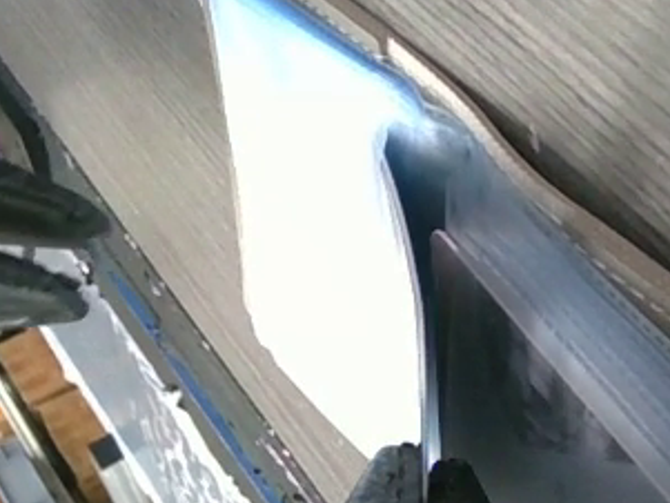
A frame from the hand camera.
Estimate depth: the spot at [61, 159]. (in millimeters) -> That's 439 mm.
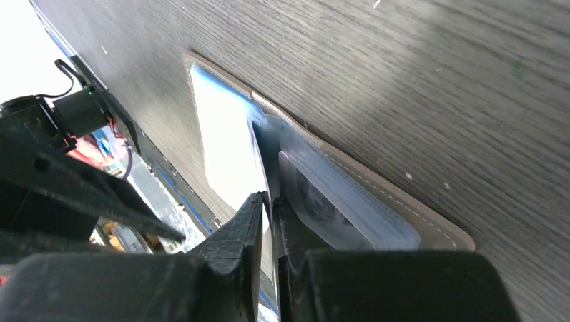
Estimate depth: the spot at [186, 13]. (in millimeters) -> That's 150 mm.
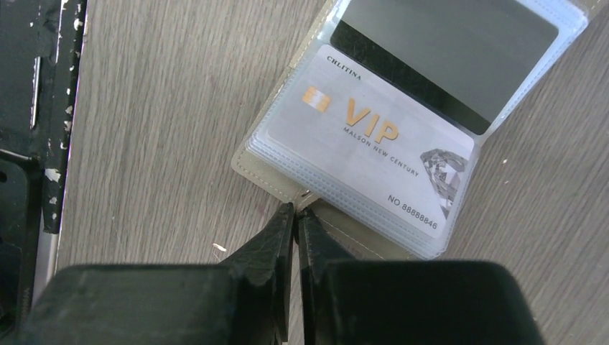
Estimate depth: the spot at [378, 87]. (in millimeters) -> That's 136 mm.
